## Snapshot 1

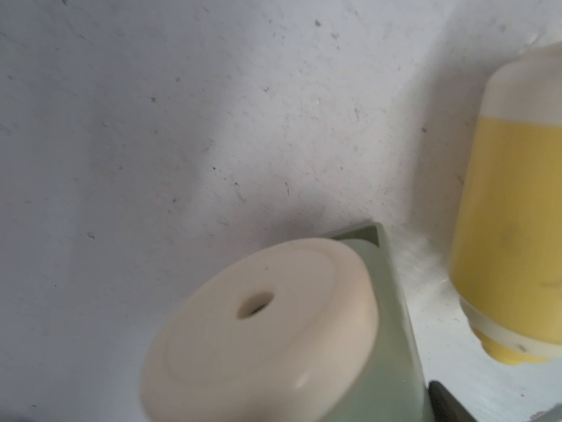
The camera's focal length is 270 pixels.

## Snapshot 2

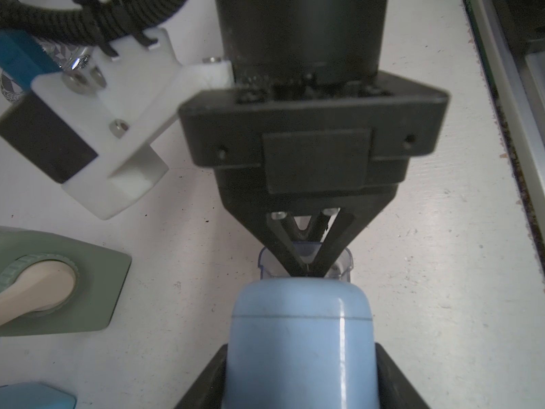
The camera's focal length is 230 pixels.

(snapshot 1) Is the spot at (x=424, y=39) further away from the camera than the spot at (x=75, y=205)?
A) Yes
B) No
B
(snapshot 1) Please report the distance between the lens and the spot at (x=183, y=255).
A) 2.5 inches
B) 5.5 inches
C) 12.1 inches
B
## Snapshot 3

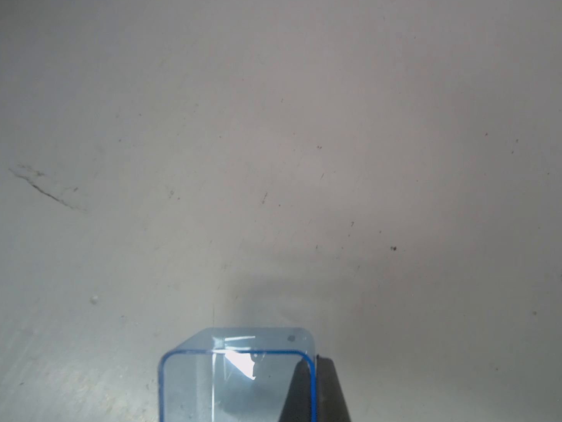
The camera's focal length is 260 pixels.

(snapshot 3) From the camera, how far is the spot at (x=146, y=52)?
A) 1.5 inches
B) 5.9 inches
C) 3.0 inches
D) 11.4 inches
B
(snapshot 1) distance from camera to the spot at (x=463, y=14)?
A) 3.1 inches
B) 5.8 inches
A
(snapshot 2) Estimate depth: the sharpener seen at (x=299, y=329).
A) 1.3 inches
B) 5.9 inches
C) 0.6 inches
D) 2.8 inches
D
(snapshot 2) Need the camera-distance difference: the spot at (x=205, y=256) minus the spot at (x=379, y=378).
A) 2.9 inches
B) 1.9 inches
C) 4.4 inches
C
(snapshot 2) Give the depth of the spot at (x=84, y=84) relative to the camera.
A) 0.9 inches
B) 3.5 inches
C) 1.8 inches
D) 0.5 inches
B
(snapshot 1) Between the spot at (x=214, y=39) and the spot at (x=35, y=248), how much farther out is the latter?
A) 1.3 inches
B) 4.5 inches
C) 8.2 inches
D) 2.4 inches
D
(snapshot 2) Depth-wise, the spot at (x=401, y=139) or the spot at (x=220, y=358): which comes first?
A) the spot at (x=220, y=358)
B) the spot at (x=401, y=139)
B
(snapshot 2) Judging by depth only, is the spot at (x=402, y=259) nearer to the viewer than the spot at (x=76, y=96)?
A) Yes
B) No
B
